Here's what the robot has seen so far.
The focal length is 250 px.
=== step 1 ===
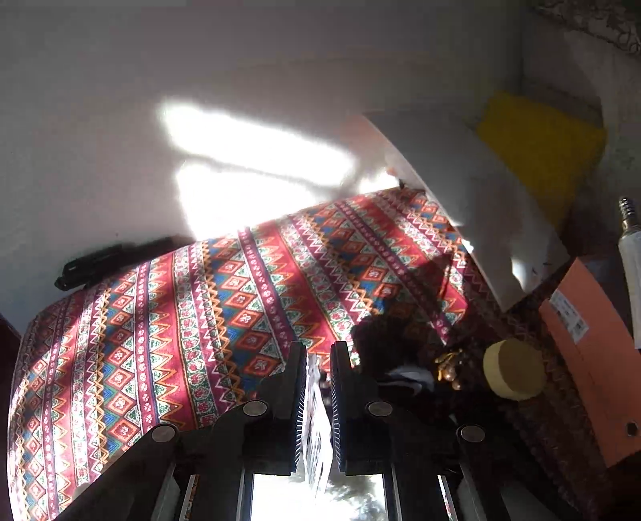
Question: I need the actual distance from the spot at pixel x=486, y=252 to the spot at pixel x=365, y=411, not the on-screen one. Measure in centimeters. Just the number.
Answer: 33

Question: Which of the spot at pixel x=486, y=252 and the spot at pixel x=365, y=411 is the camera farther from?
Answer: spot at pixel x=486, y=252

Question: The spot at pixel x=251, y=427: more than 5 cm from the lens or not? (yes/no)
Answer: yes

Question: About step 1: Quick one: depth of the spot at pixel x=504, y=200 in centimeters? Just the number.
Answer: 34

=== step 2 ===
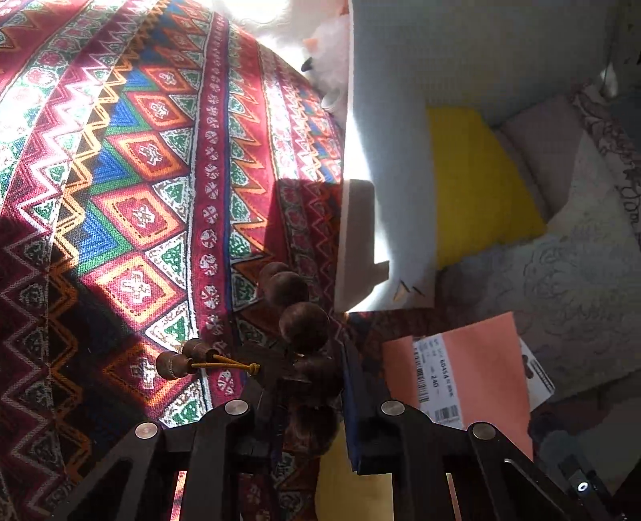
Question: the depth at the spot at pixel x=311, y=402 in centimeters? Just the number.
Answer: 9

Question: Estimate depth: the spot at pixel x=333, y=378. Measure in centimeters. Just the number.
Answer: 10

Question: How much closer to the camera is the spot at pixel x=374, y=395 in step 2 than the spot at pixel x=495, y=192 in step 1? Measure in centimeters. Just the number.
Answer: 27

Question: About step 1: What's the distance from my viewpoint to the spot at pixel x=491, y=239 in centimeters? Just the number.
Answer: 32

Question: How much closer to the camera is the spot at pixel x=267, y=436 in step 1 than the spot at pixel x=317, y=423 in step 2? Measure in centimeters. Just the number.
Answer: 3

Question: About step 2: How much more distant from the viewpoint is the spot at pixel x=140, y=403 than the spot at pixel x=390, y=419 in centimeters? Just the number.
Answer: 3

